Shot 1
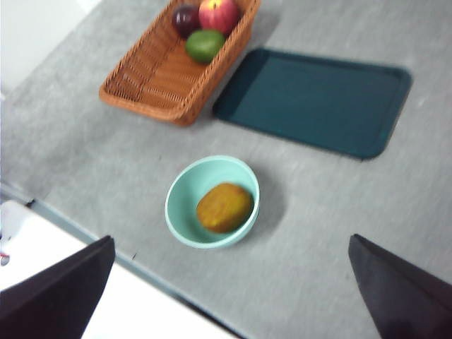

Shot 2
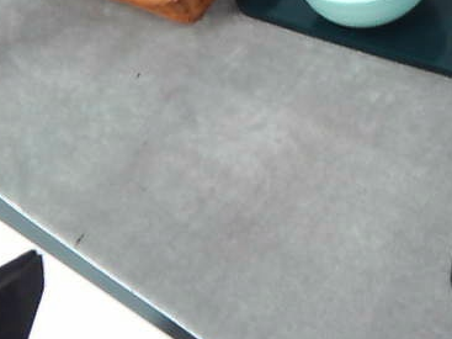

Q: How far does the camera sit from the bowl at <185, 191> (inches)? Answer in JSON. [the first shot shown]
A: {"estimate_in": 17.3}
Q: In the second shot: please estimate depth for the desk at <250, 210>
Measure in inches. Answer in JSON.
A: {"estimate_in": 15.9}
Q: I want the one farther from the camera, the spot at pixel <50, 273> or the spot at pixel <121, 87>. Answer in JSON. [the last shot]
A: {"estimate": "spot at pixel <121, 87>"}
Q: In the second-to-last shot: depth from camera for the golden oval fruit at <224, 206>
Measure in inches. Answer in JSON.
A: {"estimate_in": 15.5}
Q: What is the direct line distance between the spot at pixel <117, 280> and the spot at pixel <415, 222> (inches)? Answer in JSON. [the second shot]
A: {"estimate_in": 8.4}
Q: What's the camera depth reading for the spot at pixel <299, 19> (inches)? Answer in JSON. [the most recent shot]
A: {"estimate_in": 18.8}
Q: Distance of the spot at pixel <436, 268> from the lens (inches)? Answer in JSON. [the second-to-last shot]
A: {"estimate_in": 13.0}
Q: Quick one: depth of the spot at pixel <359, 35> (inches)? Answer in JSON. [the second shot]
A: {"estimate_in": 17.6}
